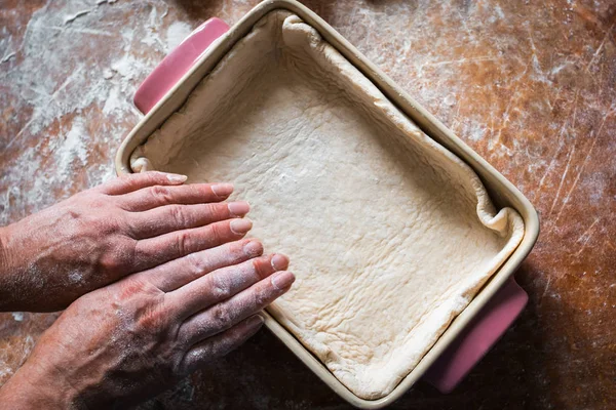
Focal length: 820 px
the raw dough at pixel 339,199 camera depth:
60.0 cm.
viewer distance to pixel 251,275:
52.4 cm.
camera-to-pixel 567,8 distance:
62.5 cm.
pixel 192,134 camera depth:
59.5 cm.
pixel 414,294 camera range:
57.5 cm.
